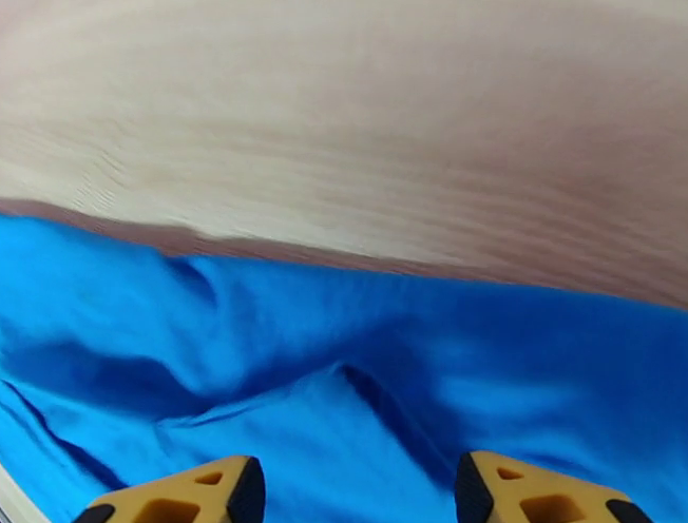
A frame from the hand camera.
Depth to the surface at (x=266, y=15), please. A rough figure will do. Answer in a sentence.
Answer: The depth at the surface at (x=266, y=15) is 15 centimetres.
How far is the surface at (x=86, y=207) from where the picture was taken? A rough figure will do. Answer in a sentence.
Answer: Relative to the camera, the surface at (x=86, y=207) sits at a depth of 19 centimetres.
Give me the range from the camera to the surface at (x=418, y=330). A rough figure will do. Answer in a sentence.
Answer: The depth at the surface at (x=418, y=330) is 13 centimetres.
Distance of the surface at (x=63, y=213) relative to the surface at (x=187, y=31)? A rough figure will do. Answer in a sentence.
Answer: The surface at (x=63, y=213) lies at a distance from the surface at (x=187, y=31) of about 12 centimetres.
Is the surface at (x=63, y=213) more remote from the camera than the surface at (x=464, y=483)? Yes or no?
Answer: Yes
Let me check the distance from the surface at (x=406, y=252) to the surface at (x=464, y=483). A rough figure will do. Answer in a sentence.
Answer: The actual distance between the surface at (x=406, y=252) and the surface at (x=464, y=483) is close to 7 centimetres.
